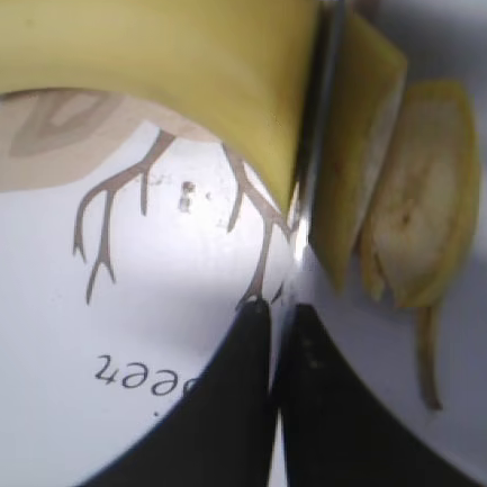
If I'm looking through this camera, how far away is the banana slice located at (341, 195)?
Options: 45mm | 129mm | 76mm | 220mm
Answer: 129mm
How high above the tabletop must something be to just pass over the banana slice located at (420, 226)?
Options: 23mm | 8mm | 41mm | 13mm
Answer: 23mm
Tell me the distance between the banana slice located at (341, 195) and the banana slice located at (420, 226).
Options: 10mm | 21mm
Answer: 21mm
